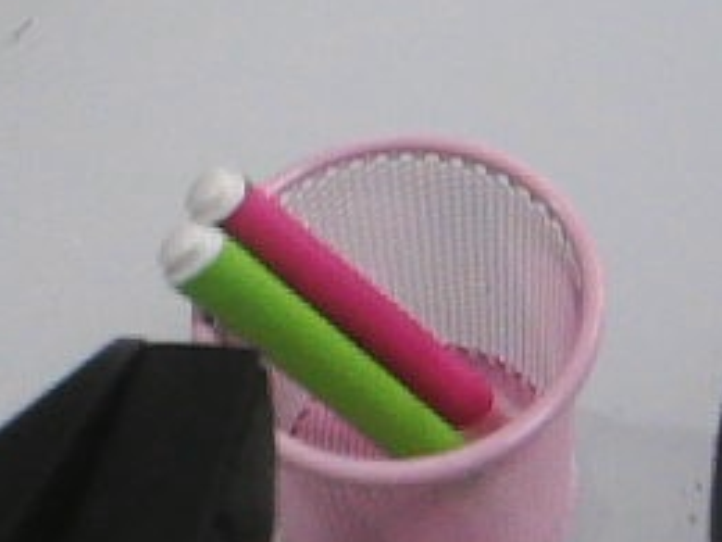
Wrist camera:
[INFO] pixel (637,1) or pixel (306,368) farther away: pixel (637,1)
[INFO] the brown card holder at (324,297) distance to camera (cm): No brown card holder visible
[INFO] depth to the holder at (431,540) (cm): 31.3
[INFO] depth to pixel (93,526) (cm): 9.7
